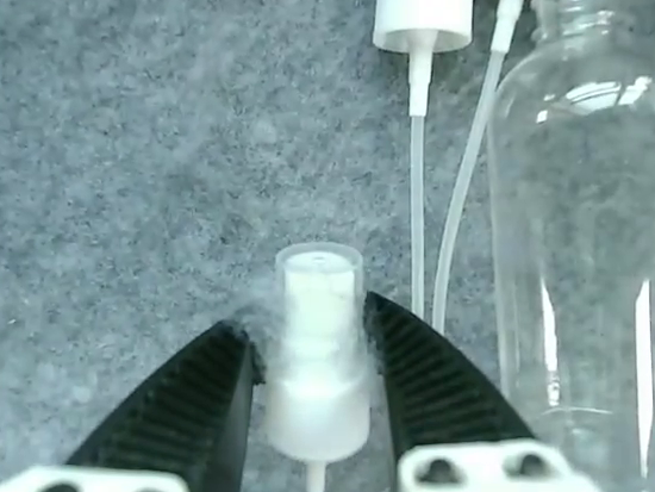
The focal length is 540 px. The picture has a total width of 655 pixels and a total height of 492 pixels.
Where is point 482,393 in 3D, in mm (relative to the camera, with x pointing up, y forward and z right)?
(-26, 96, 27)

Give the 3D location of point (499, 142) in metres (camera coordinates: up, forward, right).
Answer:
(0.027, 0.141, 0.045)

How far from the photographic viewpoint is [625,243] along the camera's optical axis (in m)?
0.144

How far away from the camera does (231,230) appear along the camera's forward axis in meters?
0.148

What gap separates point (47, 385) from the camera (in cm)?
16.0

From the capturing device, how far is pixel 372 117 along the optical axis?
141mm

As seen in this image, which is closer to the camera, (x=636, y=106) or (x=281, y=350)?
(x=281, y=350)

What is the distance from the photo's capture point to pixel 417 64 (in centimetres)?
13.1

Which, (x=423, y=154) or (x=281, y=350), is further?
(x=423, y=154)

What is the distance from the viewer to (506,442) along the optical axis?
84 millimetres

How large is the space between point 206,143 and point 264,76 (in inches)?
0.93

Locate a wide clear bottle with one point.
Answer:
(576, 223)

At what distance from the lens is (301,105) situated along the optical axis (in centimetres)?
14.1

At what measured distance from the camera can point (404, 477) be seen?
0.254ft

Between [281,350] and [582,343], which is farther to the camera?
[582,343]

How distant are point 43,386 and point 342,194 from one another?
0.106 m

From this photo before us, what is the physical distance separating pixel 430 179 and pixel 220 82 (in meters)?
0.061

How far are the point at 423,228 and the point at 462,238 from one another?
11 mm
